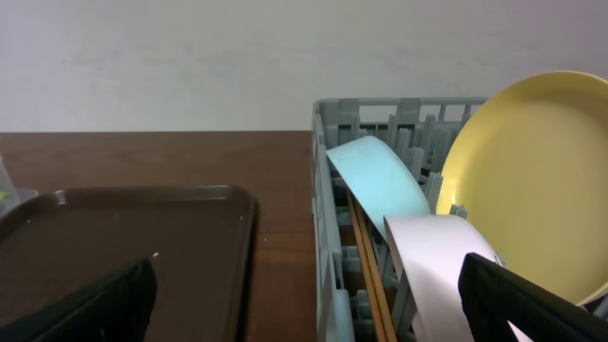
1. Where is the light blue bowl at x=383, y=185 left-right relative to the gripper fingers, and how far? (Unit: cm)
right 6
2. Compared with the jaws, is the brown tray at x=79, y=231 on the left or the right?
left
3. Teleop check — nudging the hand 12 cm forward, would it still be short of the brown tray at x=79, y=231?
Yes
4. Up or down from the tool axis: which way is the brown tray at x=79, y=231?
down
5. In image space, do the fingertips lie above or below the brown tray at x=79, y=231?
Below
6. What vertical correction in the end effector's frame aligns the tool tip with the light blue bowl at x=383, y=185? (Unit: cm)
down 4
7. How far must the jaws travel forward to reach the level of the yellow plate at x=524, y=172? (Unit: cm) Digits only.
16
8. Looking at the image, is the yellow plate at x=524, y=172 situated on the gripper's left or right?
right
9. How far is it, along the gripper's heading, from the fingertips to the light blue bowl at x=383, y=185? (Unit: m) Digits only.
0.15
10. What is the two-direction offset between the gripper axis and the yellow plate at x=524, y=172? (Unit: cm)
right 18, then down 4
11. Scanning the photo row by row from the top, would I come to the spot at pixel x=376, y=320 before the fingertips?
No
